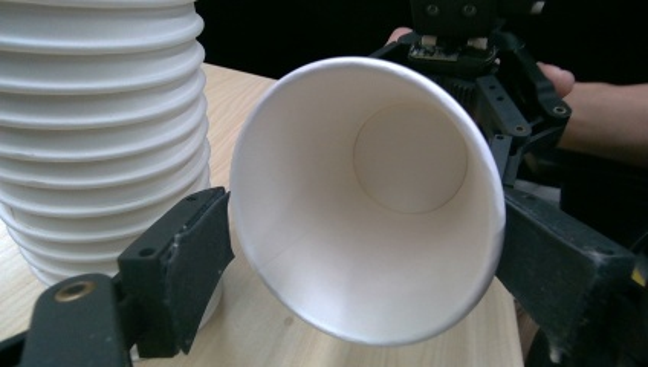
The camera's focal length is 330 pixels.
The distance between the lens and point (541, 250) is 0.067 metres.
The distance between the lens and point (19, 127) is 0.103 metres.
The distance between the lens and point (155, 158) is 0.126 metres.
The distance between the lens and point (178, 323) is 0.064 metres.
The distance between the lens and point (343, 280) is 0.103 metres.
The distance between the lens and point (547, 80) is 0.163 metres.
